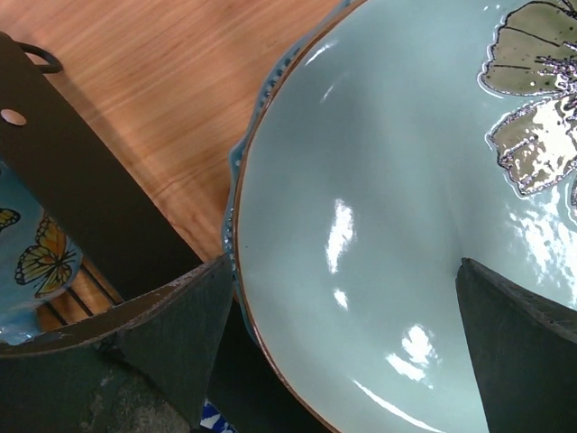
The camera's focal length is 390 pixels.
[INFO] the pale green flower plate seen at [464, 180] L/R of the gripper: right
[INFO] forward gripper travel left to the pale green flower plate seen at [464, 180]: 2 centimeters
